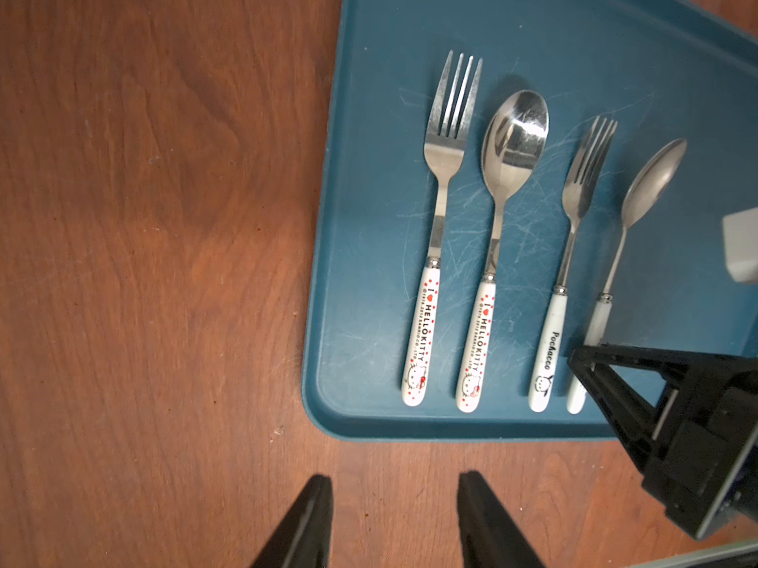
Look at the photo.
1. What's the depth of the Hello Kitty fork at pixel x=444, y=165 in this frame (cm)? Answer in a sentence.
From the lens, the Hello Kitty fork at pixel x=444, y=165 is about 17.7 centimeters away.
2. Relative to the gripper's current aim, how far over and up or down is the blue tray at pixel x=694, y=75 (cm)? Answer in a sentence.
To face the blue tray at pixel x=694, y=75 head-on, the hand should translate 18.9 centimeters to the right and 11.1 centimeters up.
3. Horizontal and vertical move so the jaws point at the Hello Kitty fork at pixel x=444, y=165 (cm)? Answer in a sentence.
For a straight-on approach to the Hello Kitty fork at pixel x=444, y=165, shift the end effector 2.3 centimeters to the right and 6.6 centimeters up.
4. How far does the arm still need to advance before the fingertips are even with the blue tray at pixel x=694, y=75 (cm)? Answer in a sentence.
For the fingertips to be even with the blue tray at pixel x=694, y=75, the arm must advance 18.2 centimeters.
5. What planar move lines the claw up with the Pochacco fork at pixel x=576, y=201, no forward motion (cm)? Answer in a sentence.
To face the Pochacco fork at pixel x=576, y=201 head-on, the hand should translate 11.1 centimeters to the right and 4.3 centimeters up.
6. What's the approach distance from the fingertips to the Pochacco fork at pixel x=576, y=201 (cm)? Answer in a sentence.
Projected onto the approach axis, the distance from the fingertips to the Pochacco fork at pixel x=576, y=201 comes to 14.5 centimeters.
